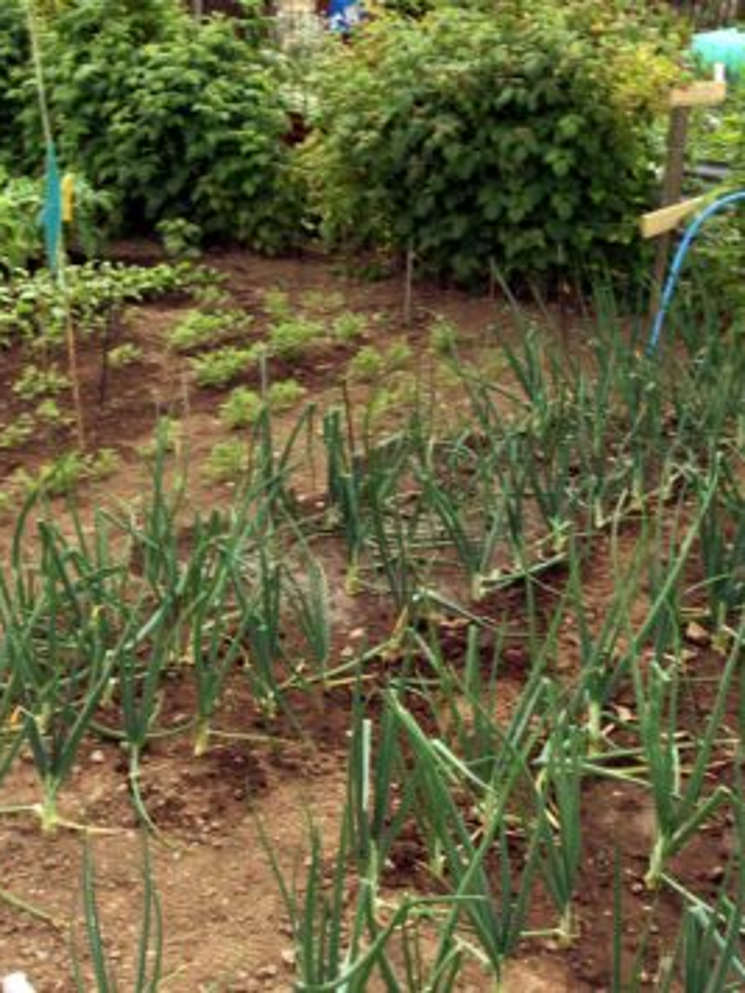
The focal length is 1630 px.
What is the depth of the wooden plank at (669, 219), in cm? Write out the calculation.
Edges: (638, 229), (708, 201)
Actual size ≈ 22.2 cm
Size in pixels = √((708 − 638)² + (229 − 201)²) = 75 px
Distance from the camera = focal length × actual size / size in pixels = 1630 × 22.2 / 75 = 482.5 cm
